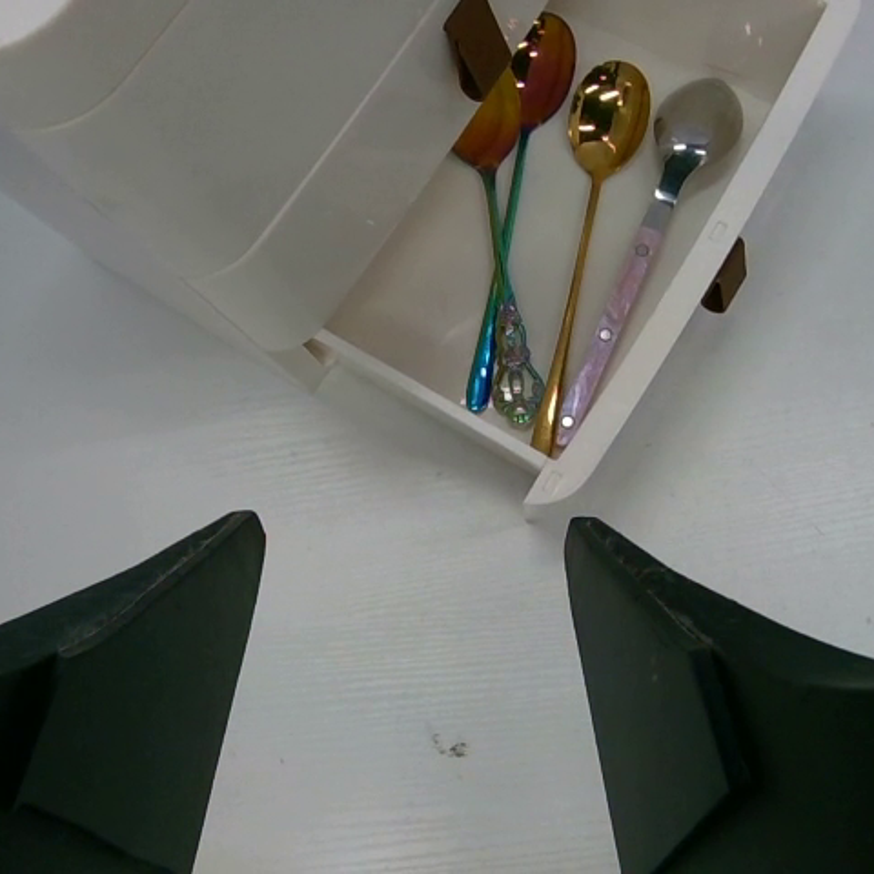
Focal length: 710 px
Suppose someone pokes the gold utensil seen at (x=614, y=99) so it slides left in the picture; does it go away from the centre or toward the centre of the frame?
Toward the centre.
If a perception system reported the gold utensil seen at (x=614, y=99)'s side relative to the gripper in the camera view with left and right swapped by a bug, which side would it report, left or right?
Left.
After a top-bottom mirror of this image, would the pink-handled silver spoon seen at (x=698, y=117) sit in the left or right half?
Right.
